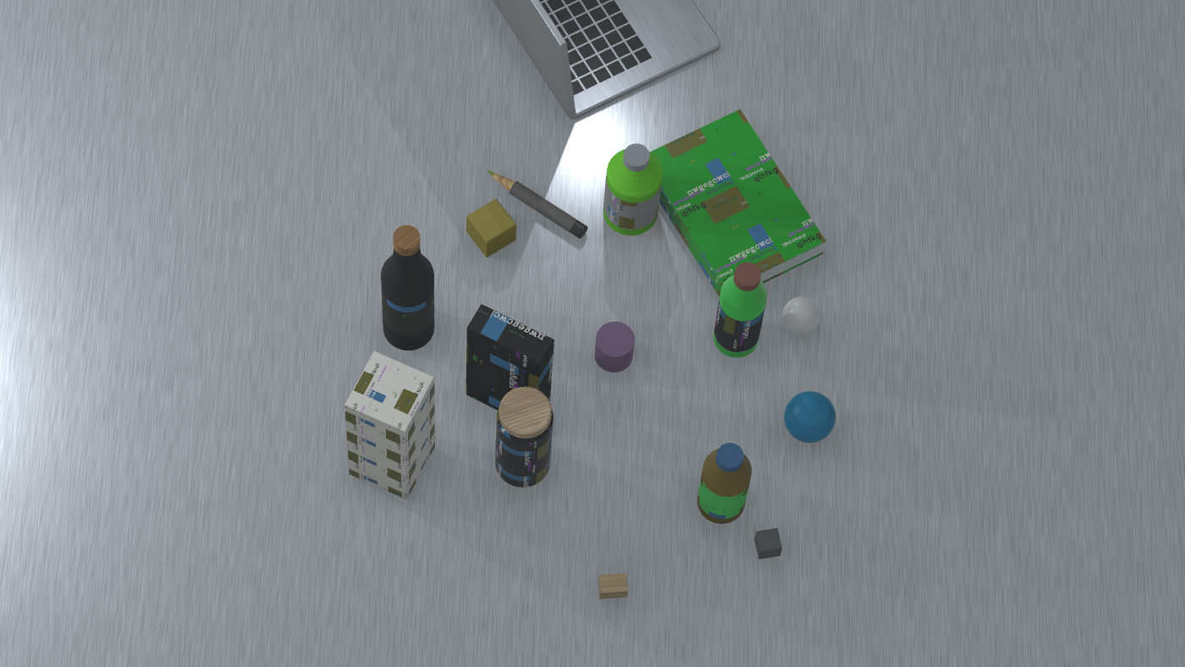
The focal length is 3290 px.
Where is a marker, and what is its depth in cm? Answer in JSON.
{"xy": [542, 206], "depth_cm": 389.0}
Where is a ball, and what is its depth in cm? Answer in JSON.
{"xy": [809, 416], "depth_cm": 374.3}
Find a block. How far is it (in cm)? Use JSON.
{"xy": [768, 543], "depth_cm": 370.8}
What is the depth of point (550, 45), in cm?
382.8
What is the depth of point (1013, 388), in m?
3.831
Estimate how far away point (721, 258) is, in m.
3.852
